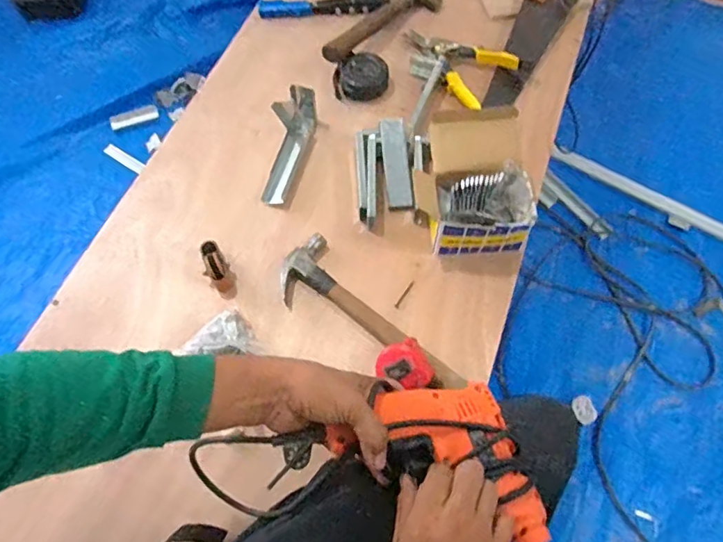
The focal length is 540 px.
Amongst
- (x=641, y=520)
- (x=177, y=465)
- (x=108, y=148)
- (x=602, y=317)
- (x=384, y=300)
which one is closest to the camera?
(x=177, y=465)

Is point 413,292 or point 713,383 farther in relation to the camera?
point 713,383

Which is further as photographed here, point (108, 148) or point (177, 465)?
point (108, 148)

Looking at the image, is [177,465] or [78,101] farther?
[78,101]

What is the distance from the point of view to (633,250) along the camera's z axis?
1.536 m

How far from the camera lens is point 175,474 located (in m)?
0.661

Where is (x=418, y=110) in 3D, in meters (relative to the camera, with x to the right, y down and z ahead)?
(0.095, -0.262, 0.876)

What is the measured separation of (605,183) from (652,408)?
0.647 metres

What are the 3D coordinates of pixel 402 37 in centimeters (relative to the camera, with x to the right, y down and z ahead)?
(7.4, -42.1, 96.8)

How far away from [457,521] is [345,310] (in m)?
0.368

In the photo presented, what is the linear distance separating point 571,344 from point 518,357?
148 mm

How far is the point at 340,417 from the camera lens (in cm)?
48.5

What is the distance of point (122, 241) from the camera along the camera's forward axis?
0.805 meters

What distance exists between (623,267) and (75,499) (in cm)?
143.5

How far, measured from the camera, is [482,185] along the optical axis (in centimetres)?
71.7

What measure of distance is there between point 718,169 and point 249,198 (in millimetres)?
1652

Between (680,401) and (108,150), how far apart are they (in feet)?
5.974

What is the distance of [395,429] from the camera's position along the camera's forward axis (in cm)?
51.4

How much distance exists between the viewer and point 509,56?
88.7 cm

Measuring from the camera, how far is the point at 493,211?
724 millimetres

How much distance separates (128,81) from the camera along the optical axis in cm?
184.1

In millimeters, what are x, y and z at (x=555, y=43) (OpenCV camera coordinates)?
(350, -410, 953)

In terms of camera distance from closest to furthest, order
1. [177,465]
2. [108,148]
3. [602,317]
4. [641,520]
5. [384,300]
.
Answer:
[177,465]
[384,300]
[641,520]
[602,317]
[108,148]
